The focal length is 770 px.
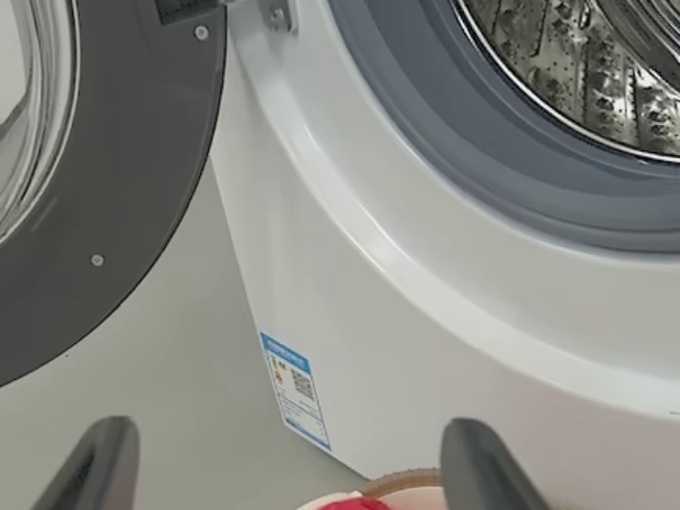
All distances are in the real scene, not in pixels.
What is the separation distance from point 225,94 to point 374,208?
0.127m

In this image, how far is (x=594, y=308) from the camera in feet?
1.262

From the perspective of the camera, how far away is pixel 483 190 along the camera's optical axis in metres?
0.403

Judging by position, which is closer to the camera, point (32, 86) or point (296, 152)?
point (32, 86)

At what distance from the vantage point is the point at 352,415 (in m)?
0.576

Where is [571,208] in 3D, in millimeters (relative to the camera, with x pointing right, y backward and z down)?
(107, -371, -21)

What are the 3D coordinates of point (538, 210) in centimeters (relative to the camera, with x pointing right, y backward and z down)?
(9.6, -38.5, -2.1)

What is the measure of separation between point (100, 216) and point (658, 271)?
296 millimetres

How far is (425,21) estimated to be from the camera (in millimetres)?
437

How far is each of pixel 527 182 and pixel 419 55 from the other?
94 mm

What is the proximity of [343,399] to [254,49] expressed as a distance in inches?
10.31

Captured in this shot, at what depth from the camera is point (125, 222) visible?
1.480 ft

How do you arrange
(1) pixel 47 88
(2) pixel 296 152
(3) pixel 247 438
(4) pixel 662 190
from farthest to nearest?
1. (3) pixel 247 438
2. (2) pixel 296 152
3. (1) pixel 47 88
4. (4) pixel 662 190

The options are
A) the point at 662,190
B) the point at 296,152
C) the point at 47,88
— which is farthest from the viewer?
the point at 296,152

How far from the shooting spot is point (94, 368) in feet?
2.743

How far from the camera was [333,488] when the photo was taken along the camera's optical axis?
2.081ft

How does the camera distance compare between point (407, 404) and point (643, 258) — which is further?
point (407, 404)

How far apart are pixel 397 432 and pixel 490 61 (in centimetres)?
25.2

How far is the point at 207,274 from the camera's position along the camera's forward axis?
963 mm

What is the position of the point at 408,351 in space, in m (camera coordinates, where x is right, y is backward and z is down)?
(0.043, -0.482, 0.061)

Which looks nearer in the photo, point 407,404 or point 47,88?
point 47,88

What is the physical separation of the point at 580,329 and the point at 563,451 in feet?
0.233

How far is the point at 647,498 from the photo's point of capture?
38.8 centimetres
